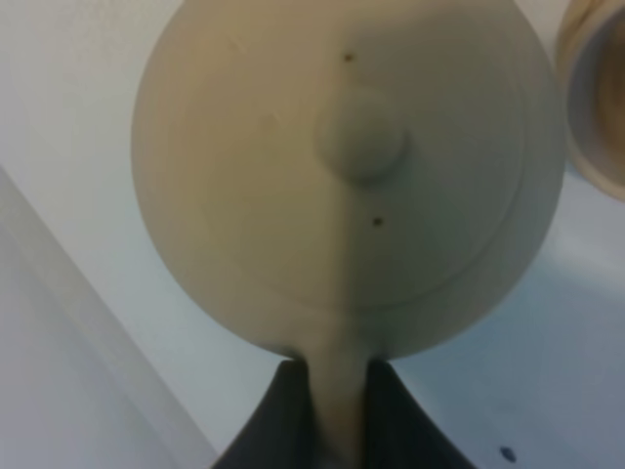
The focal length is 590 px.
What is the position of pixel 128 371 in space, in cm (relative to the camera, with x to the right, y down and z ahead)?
(-11.2, 8.4, 36.3)

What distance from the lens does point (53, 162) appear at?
334mm

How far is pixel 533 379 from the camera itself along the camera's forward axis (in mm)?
234

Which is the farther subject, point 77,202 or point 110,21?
point 77,202

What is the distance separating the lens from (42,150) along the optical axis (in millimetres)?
334

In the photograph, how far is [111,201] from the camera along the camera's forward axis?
0.322 metres

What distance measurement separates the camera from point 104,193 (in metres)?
0.322

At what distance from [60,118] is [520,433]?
0.883ft

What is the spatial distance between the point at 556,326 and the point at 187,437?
0.242m

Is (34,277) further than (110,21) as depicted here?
Yes

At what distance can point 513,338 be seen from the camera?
9.15 inches

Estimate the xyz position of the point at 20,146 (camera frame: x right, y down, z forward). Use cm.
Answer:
(-16.7, -5.0, 34.3)

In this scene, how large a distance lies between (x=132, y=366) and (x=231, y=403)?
0.067 m

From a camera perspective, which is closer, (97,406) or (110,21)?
(110,21)

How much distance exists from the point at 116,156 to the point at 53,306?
0.388 feet

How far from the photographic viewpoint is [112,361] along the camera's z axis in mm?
364

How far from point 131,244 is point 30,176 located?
0.079 m

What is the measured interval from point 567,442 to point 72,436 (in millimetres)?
271

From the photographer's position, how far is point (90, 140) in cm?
31.0

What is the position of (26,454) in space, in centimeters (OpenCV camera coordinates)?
(-16.2, 12.6, 34.1)

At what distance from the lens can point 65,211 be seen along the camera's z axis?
0.347 meters
